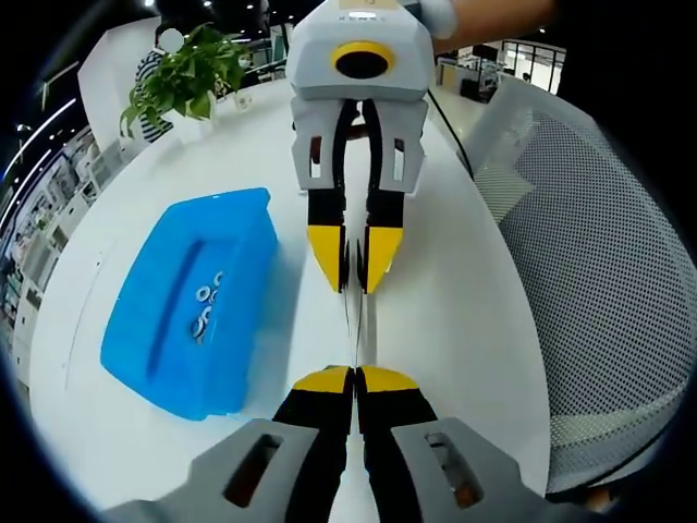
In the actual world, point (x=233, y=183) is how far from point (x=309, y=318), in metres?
About 0.237 metres.

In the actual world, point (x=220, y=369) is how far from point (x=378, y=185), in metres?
About 0.139 metres.

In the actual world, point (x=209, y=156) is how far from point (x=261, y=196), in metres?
About 0.341 metres.

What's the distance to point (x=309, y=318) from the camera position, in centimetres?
I'd say 15.7 centimetres.

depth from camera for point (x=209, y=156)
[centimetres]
I'd say 36.6 centimetres.

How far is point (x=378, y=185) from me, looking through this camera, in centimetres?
It's 13.0 centimetres away.

